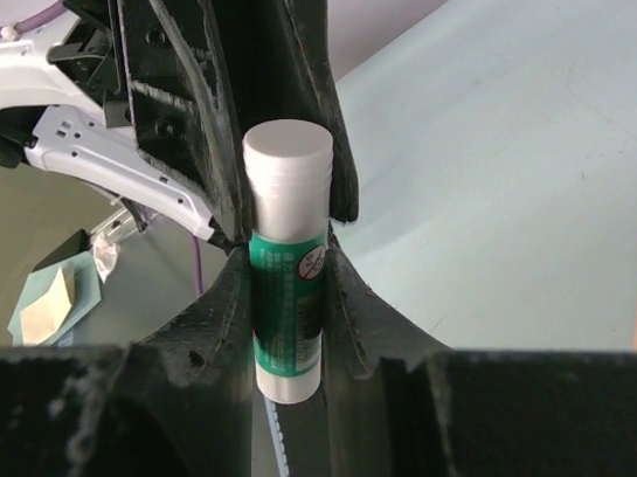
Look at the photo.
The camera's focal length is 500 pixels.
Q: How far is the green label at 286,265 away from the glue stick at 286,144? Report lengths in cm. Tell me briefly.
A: Looks like 2.8 centimetres.
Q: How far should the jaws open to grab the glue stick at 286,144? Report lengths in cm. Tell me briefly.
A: Roughly 1.7 centimetres.
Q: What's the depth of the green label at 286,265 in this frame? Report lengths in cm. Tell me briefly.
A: About 11.5 centimetres from the camera.
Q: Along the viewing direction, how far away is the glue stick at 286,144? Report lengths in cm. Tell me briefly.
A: 10.7 centimetres or so.
